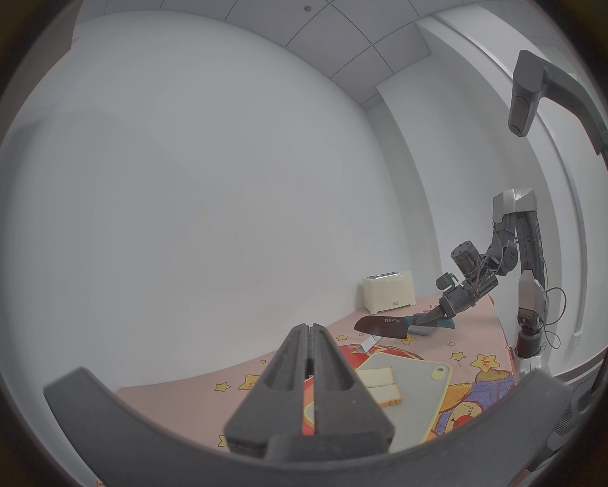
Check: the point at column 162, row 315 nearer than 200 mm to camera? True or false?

false

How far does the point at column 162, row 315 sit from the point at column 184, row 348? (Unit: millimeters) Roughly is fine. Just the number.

101

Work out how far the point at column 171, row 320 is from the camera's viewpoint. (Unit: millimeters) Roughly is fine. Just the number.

316

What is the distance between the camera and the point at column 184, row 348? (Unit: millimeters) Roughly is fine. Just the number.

318

